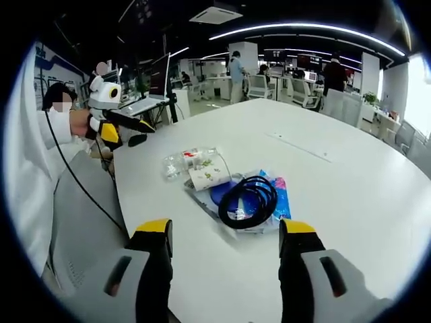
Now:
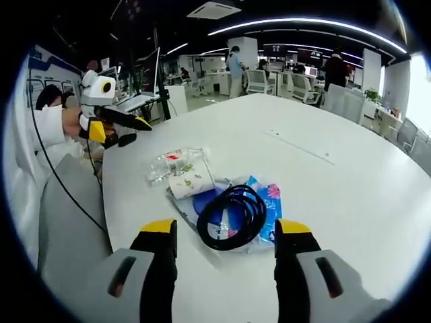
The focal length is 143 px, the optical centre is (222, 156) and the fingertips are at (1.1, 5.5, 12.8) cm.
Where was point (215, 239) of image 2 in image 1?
[233, 220]
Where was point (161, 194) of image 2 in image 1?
[178, 188]
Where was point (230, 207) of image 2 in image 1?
[245, 196]
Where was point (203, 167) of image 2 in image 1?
[221, 162]
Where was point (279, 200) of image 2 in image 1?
[286, 191]
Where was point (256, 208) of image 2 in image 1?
[269, 195]
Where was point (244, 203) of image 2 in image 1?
[258, 191]
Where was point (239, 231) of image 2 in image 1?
[254, 214]
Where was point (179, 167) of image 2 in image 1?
[196, 163]
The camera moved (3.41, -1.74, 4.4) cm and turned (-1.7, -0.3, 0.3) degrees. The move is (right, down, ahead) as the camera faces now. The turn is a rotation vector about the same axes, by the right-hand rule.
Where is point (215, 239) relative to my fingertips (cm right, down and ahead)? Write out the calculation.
Match in image 1: (233, 220)
Lens distortion: too large to triangulate
Estimated depth: about 17.0 cm
Right of the camera: about -1.0 cm
Down from the camera: about 11.3 cm
From the fingertips = (right, down, depth) - fingertips = (-1.0, 11.3, 17.0) - (1.1, 5.5, 12.8) = (-2.1, 5.8, 4.2) cm
Between the fingers? no
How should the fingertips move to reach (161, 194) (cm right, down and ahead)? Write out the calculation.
Match in image 1: (178, 188)
Lens distortion: too large to triangulate
Estimated depth: about 30.2 cm
Right of the camera: about -14.3 cm
Down from the camera: about 8.9 cm
From the fingertips = (right, down, depth) - fingertips = (-14.3, 8.9, 30.2) - (1.1, 5.5, 12.8) = (-15.4, 3.4, 17.4) cm
Between the fingers? no
